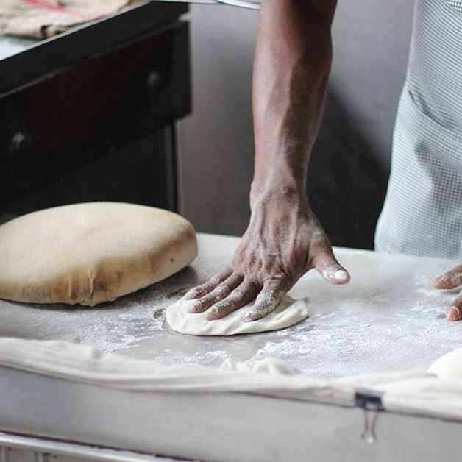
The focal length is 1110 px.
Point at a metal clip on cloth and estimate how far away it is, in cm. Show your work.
Position in the image: (369, 410)
Edges: (368, 388), (370, 443)
Span in pixels = sqrt((370 - 368)**2 + (443 - 388)**2) = 55 px
Actual span ~ 5.5 cm
Distance = focal length * actual span / span in pixels = 1110 * 5.5 / 55 = 111.0 cm
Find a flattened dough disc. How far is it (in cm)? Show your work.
Position in the image: (234, 319)
Edges: (167, 322), (306, 315)
Span in pixels = sqrt((306 - 167)**2 + (322 - 315)**2) = 139 px
Actual span ~ 19.7 cm
Distance = focal length * actual span / span in pixels = 1110 * 19.7 / 139 = 157.3 cm
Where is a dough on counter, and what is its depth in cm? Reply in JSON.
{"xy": [85, 251], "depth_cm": 167.3}
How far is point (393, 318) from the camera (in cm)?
157.4
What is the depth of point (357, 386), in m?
1.131
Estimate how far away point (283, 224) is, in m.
1.715
